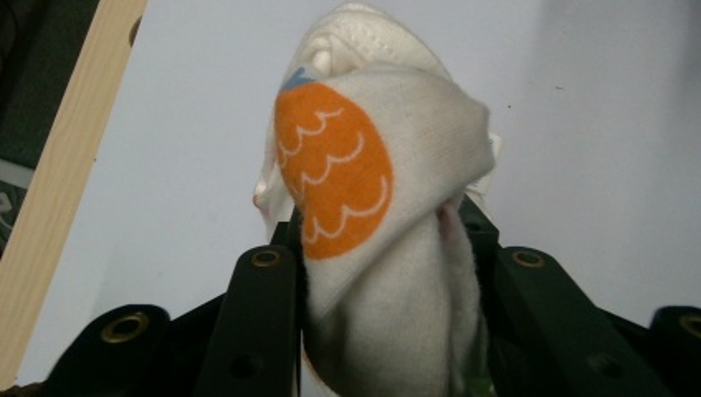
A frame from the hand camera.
Q: How much distance separates the camera from the point at (389, 205) in metres?
A: roughly 0.066 meters
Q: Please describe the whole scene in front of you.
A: A bunched piece of off-white fabric with an orange printed shape and white wavy lines sits between the dark jaws of my gripper. Behind it is a plain, pale surface with a light wooden edge on the left. A darker area is visible past that edge.
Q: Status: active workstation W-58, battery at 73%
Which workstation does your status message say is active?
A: W-58
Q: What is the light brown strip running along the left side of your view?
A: A wooden edge or frame
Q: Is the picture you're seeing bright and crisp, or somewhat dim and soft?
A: Somewhat dim and soft
